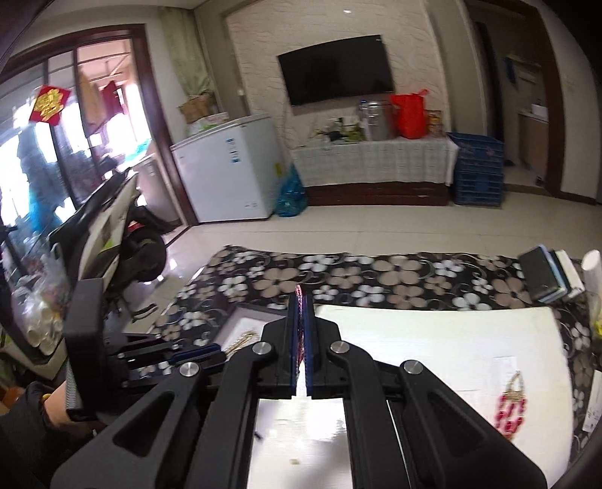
Calculate the distance from the tray at <245, 324> to the foam block at <433, 338>. No need to be exact.
0.33 m.
camera distance: the tray at <245, 324> less than the foam block at <433, 338>?
No.
Compared to pixel <332, 256>, how much farther from the lens is pixel <202, 89>? No need to be exact.
1.20 m.
